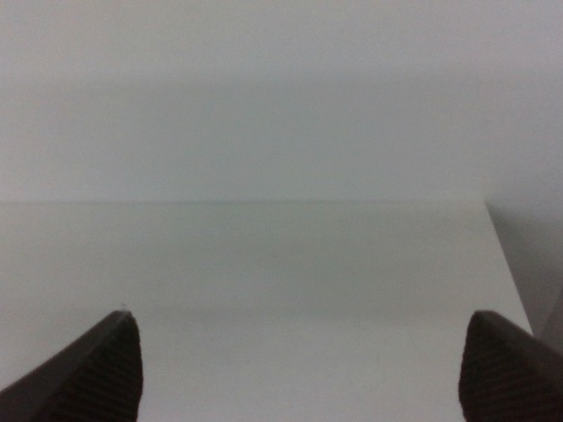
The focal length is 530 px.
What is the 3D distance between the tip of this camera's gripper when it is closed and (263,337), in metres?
0.425

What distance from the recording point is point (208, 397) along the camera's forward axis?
0.484 meters

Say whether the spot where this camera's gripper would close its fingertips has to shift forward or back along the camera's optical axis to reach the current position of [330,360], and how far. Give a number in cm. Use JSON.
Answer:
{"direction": "forward", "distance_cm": 39.1}

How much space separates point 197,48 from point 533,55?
0.341 meters

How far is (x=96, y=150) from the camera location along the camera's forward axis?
0.639 m

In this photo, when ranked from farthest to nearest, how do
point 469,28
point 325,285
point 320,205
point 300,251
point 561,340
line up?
point 561,340
point 320,205
point 300,251
point 325,285
point 469,28

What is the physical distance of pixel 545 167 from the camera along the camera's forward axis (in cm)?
63.3

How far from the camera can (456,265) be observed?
59.8 cm

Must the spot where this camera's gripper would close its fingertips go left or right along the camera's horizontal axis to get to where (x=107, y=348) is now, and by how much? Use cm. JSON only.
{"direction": "left", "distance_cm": 3.6}

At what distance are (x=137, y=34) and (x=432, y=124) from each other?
13.10 inches

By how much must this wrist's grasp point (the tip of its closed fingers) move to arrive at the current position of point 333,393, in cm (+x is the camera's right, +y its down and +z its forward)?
(4.4, 13.3, 36.5)

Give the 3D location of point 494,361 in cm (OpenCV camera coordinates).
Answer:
(4.1, 2.9, 10.5)

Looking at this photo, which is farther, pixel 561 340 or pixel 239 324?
pixel 561 340

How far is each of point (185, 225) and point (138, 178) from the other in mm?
84

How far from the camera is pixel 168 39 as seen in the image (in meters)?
0.544

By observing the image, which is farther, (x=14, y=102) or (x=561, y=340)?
(x=561, y=340)

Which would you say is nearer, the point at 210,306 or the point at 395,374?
the point at 395,374

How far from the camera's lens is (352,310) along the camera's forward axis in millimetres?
555

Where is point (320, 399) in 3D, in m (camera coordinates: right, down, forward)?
(0.035, 0.170, 0.480)

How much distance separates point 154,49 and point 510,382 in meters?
0.526

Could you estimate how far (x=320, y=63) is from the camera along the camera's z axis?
21.93 inches

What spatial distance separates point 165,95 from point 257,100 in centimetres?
10.2

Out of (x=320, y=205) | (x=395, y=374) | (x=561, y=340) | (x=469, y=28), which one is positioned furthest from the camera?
(x=561, y=340)

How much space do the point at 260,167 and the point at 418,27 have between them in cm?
23.5

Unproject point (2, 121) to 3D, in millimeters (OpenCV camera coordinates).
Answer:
(-327, -105, 616)

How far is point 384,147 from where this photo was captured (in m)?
0.623

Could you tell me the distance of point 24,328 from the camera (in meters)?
0.549
